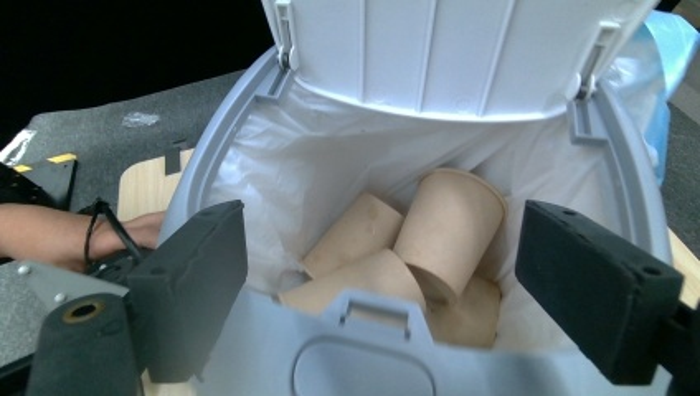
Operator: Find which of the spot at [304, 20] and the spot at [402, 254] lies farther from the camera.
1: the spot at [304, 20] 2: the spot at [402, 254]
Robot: 2: the spot at [402, 254]
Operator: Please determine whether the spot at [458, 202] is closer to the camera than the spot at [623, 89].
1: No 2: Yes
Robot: 1: No
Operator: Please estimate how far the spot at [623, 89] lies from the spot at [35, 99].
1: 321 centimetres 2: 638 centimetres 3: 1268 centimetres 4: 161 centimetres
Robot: 4: 161 centimetres
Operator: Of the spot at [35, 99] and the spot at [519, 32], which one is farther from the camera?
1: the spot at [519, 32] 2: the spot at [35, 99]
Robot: 2: the spot at [35, 99]
